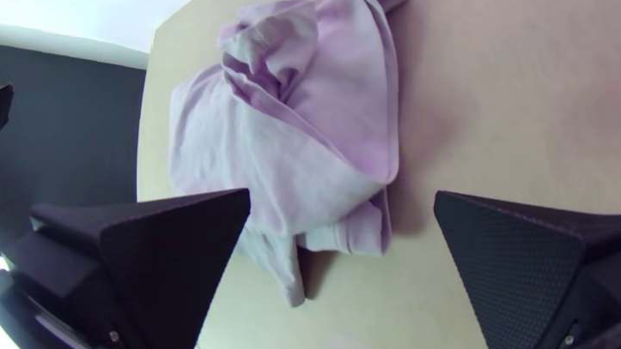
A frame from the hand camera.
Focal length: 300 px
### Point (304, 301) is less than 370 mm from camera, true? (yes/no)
Yes.

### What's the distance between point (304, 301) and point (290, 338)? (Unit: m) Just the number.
0.06

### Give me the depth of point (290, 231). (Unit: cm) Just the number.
19

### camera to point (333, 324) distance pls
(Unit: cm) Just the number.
22

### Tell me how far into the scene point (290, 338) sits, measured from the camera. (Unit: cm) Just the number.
26

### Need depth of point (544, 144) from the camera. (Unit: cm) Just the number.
11

